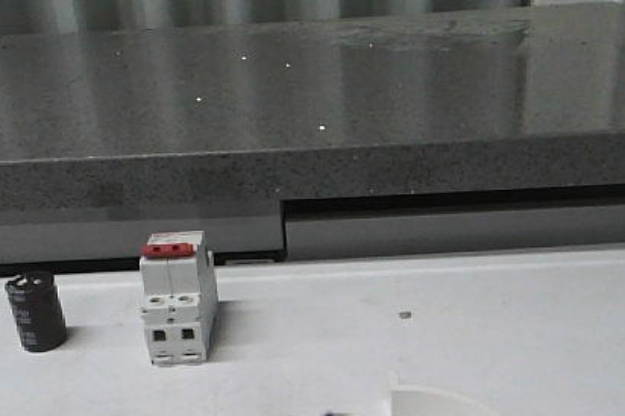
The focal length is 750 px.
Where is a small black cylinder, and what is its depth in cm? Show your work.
Position in the image: (32, 292)
Endpoints: (26, 274), (48, 350)
Apparent size = √((48 − 26)² + (350 − 274)²) = 79 px
True size ≈ 5.2 cm
Depth = focal length × true size / apparent size = 750 × 5.2 / 79 = 49.4 cm
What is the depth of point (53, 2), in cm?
104.9
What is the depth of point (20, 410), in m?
0.441
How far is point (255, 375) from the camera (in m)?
0.457
